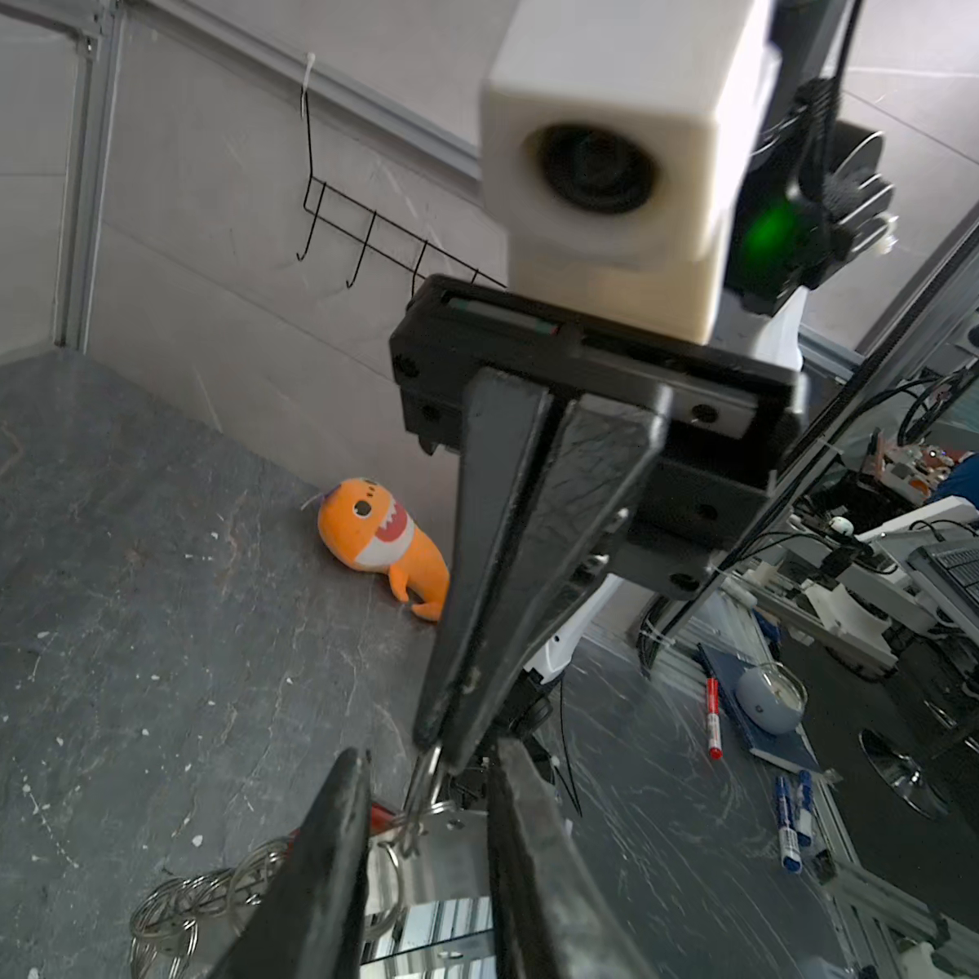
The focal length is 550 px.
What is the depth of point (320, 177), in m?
0.72
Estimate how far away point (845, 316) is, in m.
0.64
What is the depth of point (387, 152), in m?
0.69
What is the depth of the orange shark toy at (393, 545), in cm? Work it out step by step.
Physical size ≈ 8.3 cm
Edge pixels: (368, 571), (415, 524)
Apparent size = √((415 − 368)² + (571 − 524)²) = 66 px
Distance = focal length × physical size / apparent size = 550 × 8.3 / 66 = 69.2 cm
